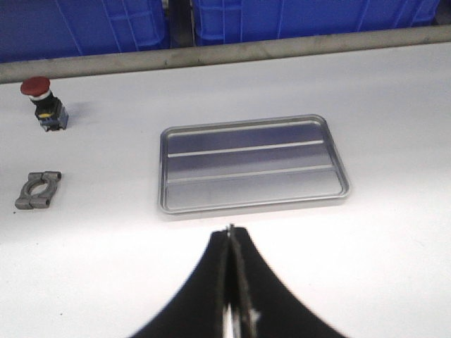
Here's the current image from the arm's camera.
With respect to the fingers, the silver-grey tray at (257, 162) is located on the right.
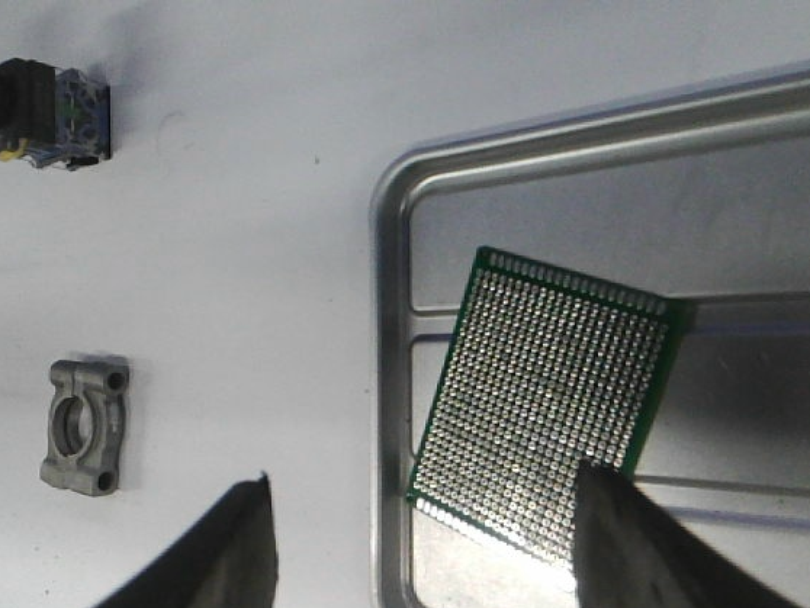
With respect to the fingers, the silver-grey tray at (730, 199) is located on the right.
